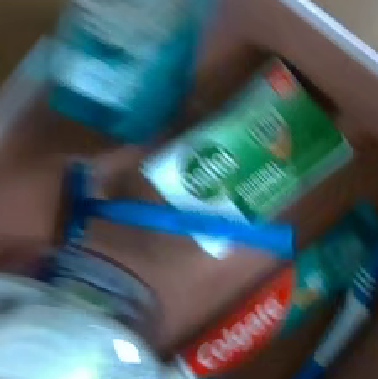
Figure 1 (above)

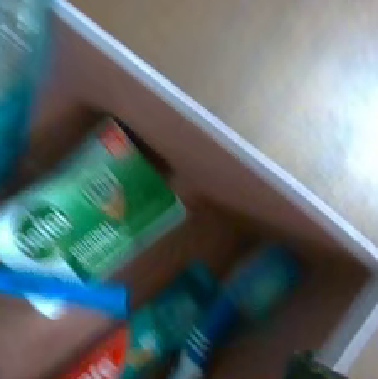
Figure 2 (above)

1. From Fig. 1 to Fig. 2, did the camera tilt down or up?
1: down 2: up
2
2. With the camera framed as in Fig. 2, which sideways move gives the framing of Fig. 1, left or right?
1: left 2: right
1
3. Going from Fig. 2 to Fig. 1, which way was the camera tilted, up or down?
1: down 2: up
1
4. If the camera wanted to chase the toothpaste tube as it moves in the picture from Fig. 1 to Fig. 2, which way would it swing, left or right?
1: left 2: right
1
